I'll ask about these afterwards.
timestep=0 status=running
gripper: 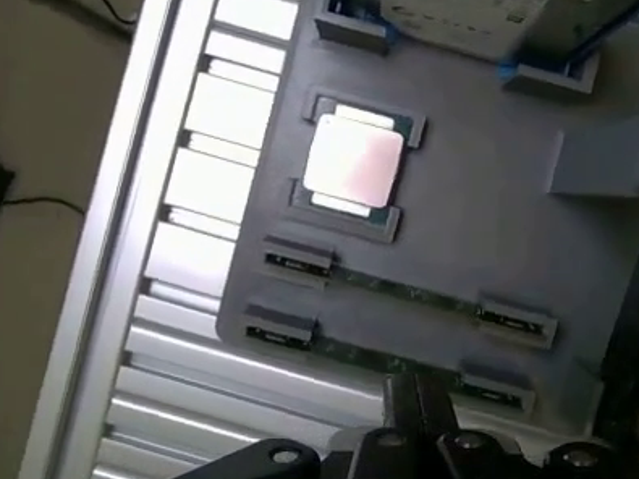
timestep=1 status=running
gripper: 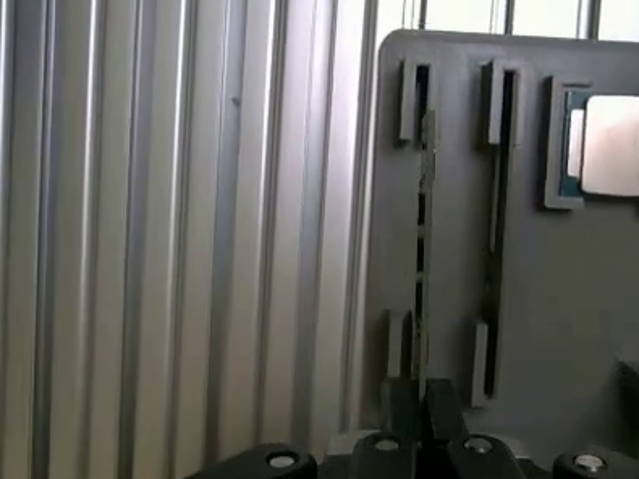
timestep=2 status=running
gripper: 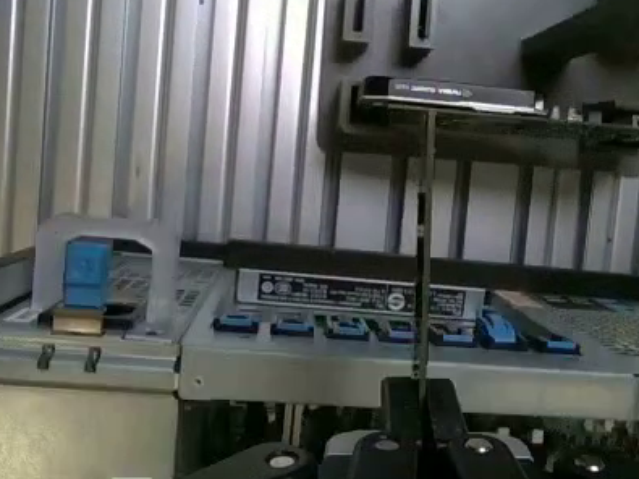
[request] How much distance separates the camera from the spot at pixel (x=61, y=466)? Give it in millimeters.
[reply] 216 millimeters
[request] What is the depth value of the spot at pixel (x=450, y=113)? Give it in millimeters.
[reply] 300 millimeters
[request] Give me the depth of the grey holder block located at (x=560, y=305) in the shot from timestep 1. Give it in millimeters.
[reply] 280 millimeters
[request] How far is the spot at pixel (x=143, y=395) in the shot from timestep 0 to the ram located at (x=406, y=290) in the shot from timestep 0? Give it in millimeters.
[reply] 150 millimeters
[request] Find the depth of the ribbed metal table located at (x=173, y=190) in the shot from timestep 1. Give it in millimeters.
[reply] 292 millimeters
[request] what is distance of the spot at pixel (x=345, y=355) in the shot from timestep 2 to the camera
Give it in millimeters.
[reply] 217 millimeters
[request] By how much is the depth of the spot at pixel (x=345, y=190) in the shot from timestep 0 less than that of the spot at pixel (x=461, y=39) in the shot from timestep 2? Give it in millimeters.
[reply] 58 millimeters
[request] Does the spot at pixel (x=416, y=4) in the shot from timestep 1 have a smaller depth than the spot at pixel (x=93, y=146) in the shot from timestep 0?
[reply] yep
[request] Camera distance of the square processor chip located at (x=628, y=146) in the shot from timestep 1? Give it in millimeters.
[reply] 258 millimeters
